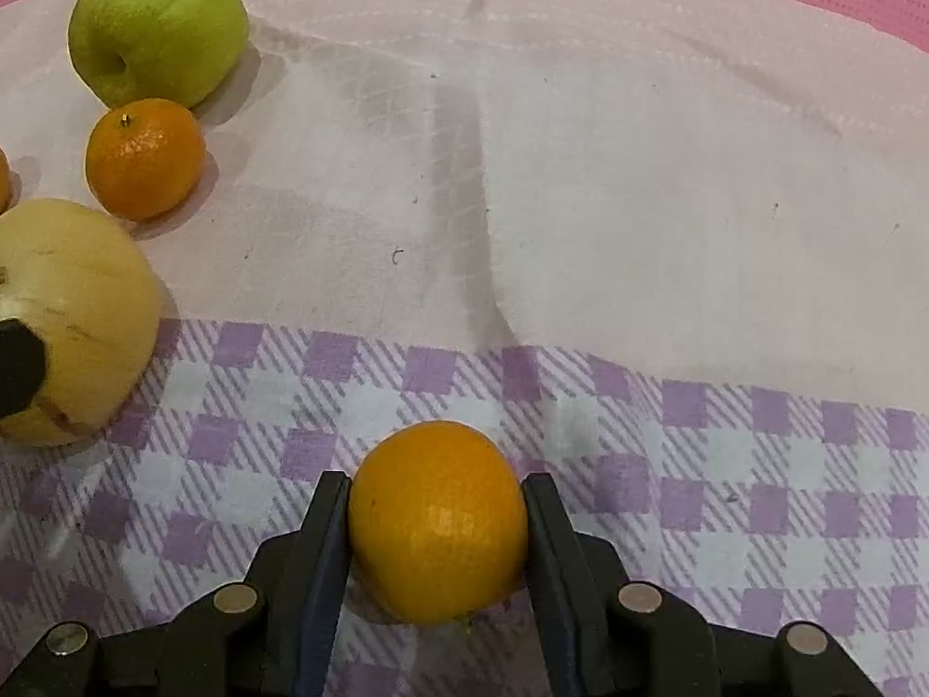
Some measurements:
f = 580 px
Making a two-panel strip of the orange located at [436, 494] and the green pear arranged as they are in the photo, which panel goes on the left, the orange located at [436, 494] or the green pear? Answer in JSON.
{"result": "the green pear"}
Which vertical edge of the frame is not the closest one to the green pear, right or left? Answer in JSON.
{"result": "right"}
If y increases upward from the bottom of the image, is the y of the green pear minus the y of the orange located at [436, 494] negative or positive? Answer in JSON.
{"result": "positive"}
